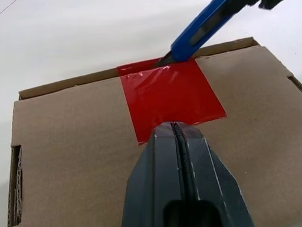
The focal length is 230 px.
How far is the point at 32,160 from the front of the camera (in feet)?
0.359

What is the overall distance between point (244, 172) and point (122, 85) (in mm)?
79

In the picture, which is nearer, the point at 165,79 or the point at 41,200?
the point at 41,200

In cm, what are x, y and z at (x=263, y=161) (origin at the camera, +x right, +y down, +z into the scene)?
(5.2, 2.2, 10.4)

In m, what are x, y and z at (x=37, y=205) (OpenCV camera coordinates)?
(-0.047, 0.038, 0.095)

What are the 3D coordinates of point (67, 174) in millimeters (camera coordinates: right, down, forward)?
(-37, 27, 103)

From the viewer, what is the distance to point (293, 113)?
122 mm

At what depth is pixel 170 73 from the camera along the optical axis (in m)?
0.142

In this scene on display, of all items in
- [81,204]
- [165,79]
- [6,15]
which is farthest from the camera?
[6,15]

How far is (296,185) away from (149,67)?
0.336 feet

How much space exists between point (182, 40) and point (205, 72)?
2.4cm

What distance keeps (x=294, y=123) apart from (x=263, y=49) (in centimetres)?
6.1

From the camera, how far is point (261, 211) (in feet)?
0.301

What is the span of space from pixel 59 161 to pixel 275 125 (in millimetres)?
107

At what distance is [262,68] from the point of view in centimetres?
14.4

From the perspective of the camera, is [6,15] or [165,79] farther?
[6,15]

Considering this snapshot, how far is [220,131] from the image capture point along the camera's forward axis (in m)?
0.116

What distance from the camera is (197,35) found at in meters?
0.147

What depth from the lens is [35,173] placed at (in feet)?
0.345

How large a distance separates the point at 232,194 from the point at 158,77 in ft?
0.304

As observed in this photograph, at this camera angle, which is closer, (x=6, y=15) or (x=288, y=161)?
(x=288, y=161)

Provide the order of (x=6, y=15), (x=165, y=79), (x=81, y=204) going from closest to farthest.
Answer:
(x=81, y=204)
(x=165, y=79)
(x=6, y=15)

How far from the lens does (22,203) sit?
0.097m
